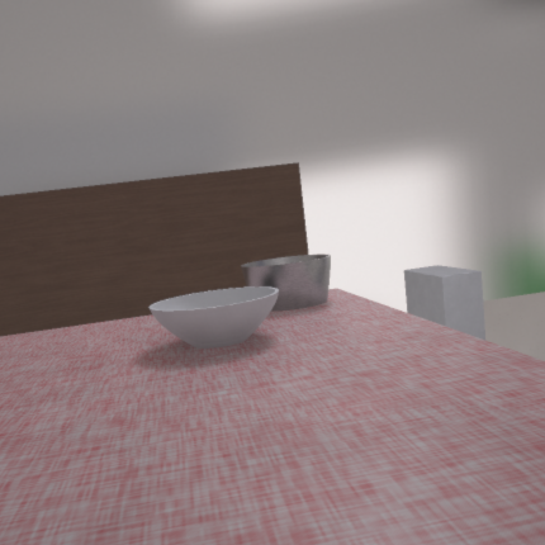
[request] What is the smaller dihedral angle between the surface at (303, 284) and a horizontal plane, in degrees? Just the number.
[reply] 79
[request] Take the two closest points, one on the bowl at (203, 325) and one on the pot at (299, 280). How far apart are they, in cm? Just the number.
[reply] 9.0
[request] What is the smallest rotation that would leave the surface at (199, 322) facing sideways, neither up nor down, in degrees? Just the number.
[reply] 34
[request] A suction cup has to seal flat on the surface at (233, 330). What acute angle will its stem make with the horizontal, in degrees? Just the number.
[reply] 44
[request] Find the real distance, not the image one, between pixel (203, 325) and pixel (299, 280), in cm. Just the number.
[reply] 23.9
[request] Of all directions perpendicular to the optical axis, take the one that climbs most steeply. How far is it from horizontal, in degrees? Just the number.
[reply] 84
